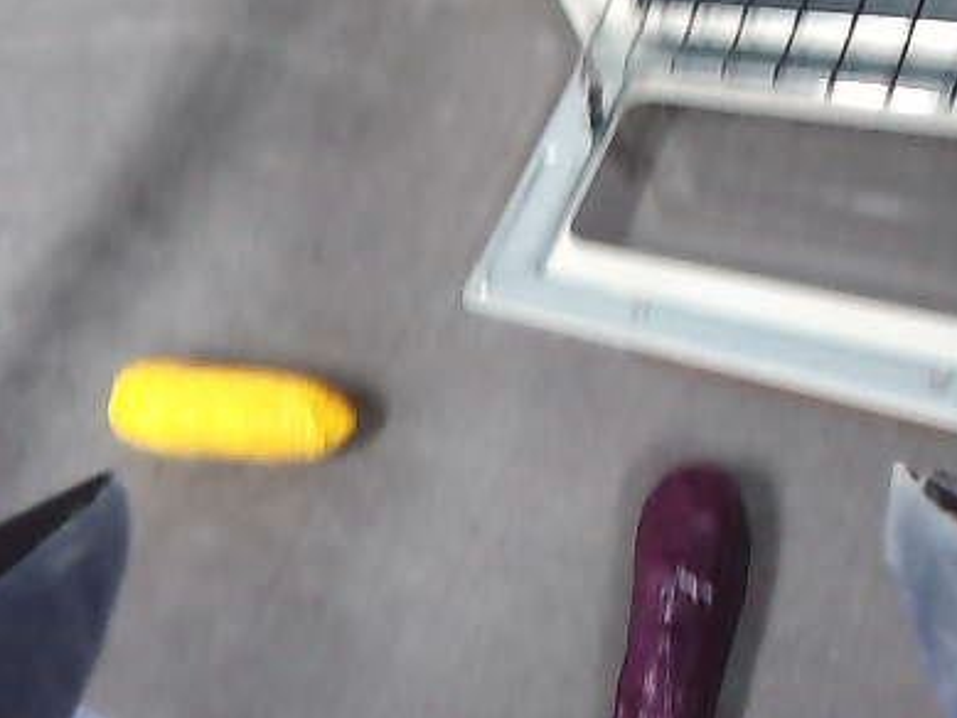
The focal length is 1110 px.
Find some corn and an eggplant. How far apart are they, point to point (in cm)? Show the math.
Corn: pixel (230, 411), depth: about 50.8 cm
Eggplant: pixel (677, 645), depth: about 39.7 cm
Difference in the image plane: about 20.2 cm
Depth difference = 50.8 - 39.7 = 11.1 cm
Distance = sqrt(difference in the image plane^2 + depth difference^2) = sqrt(20.2^2 + 11.1^2) = 23.0 cm
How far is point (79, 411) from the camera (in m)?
0.593
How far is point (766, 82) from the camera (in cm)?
50.2
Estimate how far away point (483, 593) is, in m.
0.471
